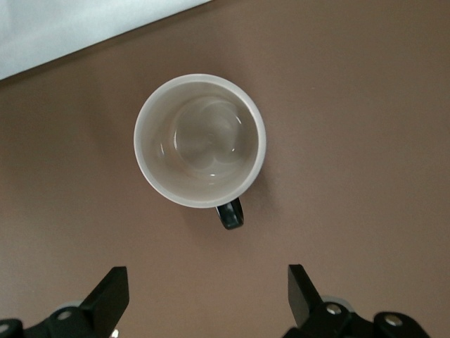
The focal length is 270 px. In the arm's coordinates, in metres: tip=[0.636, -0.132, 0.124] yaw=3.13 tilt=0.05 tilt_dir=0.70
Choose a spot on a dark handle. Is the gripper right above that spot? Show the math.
Dark handle: at (230, 214)
Going straight down, the gripper lands at: (219, 208)
Gap right in the picture ≈ 0.013 m
Gap up in the picture ≈ 0.014 m (as if seen from straight overhead; perspective puts the point's pixel below the landing spot)
Picture right, in the arm's axes = (cos(yaw), sin(yaw)) = (cos(3.13), sin(3.13)) = (-1.000, 0.012)
Picture up, in the arm's axes = (-sin(yaw), cos(yaw)) = (-0.012, -1.000)
Move = gap right × picture right + gap up × picture up = 0.013 × (-1.000, 0.012) + 0.014 × (-0.012, -1.000) = (-0.013, -0.014) m
New position = tip + move = (0.636, -0.132) + (-0.013, -0.014) = (0.623, -0.146) m
Distance to move = √((-0.013)² + (-0.014)²) = 0.019 m
Lined up (within 0.02 m)? 0.019 < 0.02, so yes
